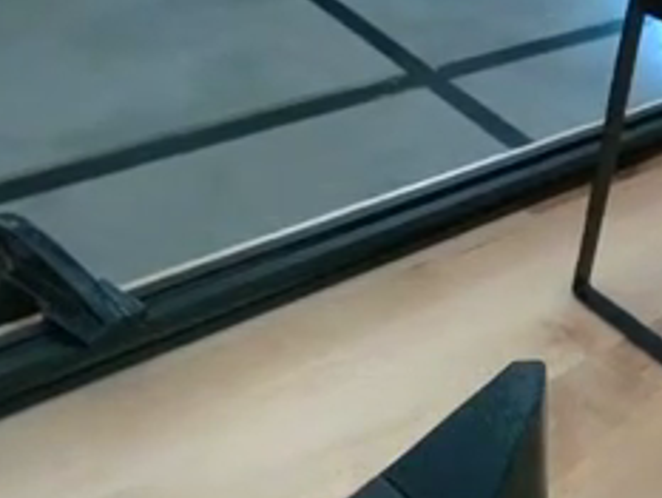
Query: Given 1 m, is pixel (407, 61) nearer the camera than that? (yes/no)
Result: No.
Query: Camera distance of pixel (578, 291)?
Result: Approximately 0.4 m.
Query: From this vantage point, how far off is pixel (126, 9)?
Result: Approximately 2.7 m.
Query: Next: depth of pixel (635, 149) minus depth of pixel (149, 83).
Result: Approximately -1.9 m.
